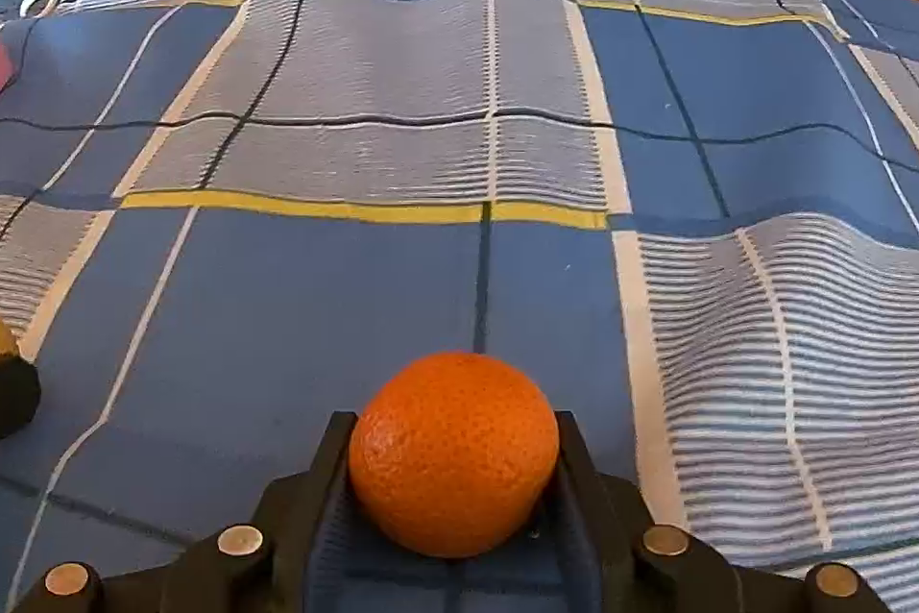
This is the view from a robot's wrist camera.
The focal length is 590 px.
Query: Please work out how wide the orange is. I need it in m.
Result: Just about 0.037 m.
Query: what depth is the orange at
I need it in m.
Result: Approximately 0.092 m.
